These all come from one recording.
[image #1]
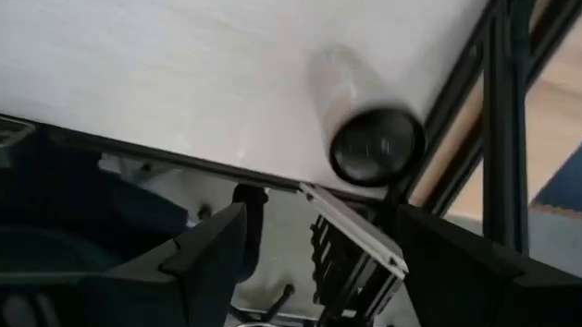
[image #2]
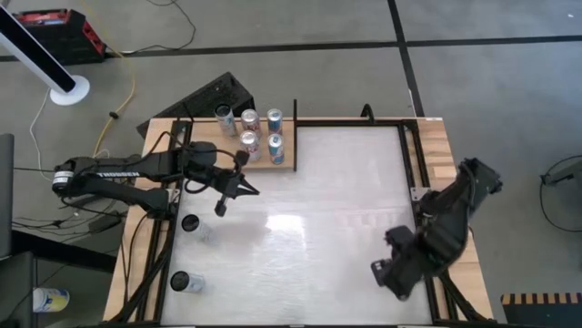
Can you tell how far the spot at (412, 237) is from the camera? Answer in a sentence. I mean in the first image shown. As far as I can tell, the spot at (412, 237) is 9.2cm from the camera.
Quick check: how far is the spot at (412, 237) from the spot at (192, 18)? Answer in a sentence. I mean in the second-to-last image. The actual distance between the spot at (412, 237) and the spot at (192, 18) is close to 26.3cm.
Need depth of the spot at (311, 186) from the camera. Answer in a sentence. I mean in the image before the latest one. The z-distance from the camera to the spot at (311, 186) is 35.4cm.
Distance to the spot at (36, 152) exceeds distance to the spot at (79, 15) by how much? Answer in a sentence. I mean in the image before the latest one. The range offset of the spot at (36, 152) beyond the spot at (79, 15) is 7.0cm.
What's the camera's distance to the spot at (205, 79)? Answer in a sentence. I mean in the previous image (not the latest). Seen from the camera, the spot at (205, 79) lies at a depth of 29.5cm.
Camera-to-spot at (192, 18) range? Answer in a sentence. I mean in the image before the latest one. The depth of the spot at (192, 18) is 26.7cm.
